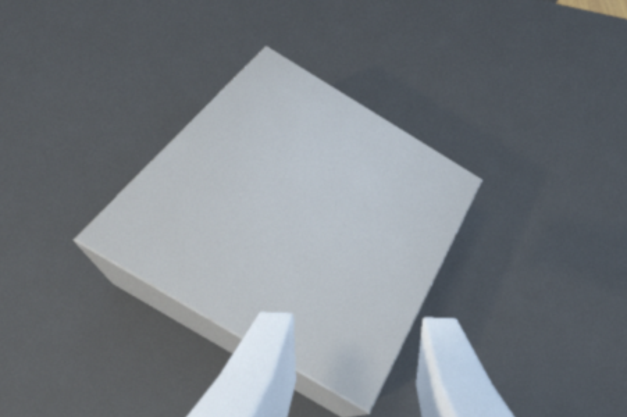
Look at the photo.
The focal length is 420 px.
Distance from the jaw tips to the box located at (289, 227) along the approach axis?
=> 3.1 in
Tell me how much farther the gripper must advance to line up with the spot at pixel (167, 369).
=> 2.7 in
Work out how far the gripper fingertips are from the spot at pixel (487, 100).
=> 10.1 in
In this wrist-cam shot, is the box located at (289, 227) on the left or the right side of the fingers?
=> left
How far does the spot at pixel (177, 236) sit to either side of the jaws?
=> 2.7 in left
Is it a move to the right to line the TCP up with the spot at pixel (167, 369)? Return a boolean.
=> false
